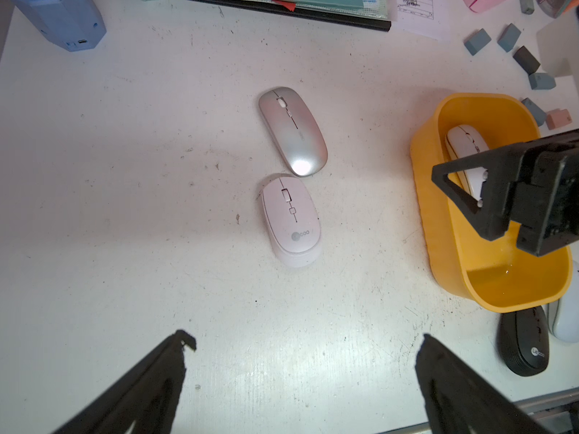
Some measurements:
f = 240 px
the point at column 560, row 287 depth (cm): 26.9
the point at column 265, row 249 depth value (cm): 28.5
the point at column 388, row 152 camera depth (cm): 33.2
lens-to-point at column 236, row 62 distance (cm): 31.5
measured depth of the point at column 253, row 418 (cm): 25.7
